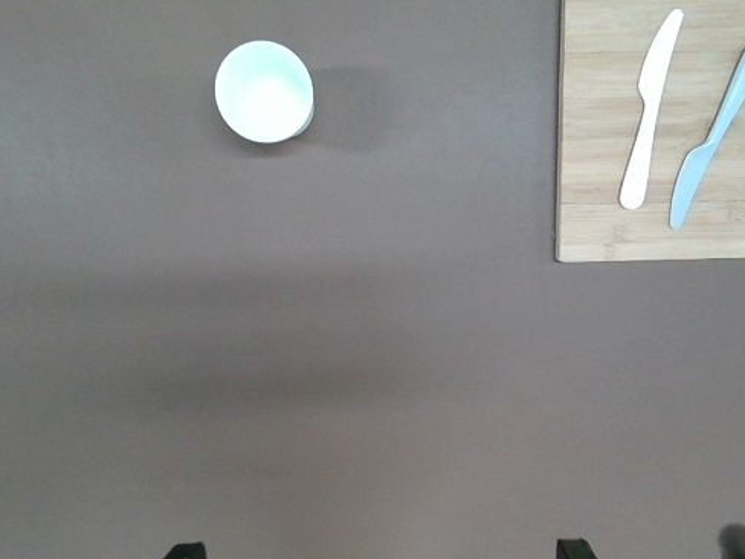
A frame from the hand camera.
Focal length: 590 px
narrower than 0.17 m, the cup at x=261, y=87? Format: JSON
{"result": true}
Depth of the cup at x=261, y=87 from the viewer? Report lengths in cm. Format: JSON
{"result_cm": 50.7}
